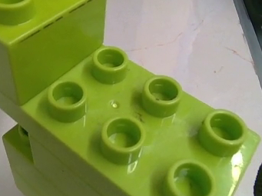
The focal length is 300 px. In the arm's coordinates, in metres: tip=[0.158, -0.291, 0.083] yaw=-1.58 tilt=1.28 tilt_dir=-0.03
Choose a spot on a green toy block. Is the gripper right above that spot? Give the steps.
Green toy block: pixel (119, 128)
Where the gripper would land: (109, 178)
Offset right in the picture ≈ 0.000 m
Offset up in the picture ≈ -0.005 m, ignoring height (the point only appears above the landing spot because of the viewpoint)
Picture right, in the arm's axes = (cos(yaw), sin(yaw)) = (cos(-1.58), sin(-1.58)) = (-0.009, -1.000)
Picture up, in the arm's axes = (-sin(yaw), cos(yaw)) = (1.000, -0.009)
Move = offset right · picture right + offset up · picture up = 0.000 · (-0.009, -1.000) + (-0.005) · (1.000, -0.009) = (-0.005, 0.000) m
New position = tip + move = (0.158, -0.291) + (-0.005, 0.000) = (0.153, -0.291) m
Length of the move = √((-0.005)² + 0.000²) = 0.005 m
Lined up (within 0.02 m)? 0.005 < 0.02, so yes
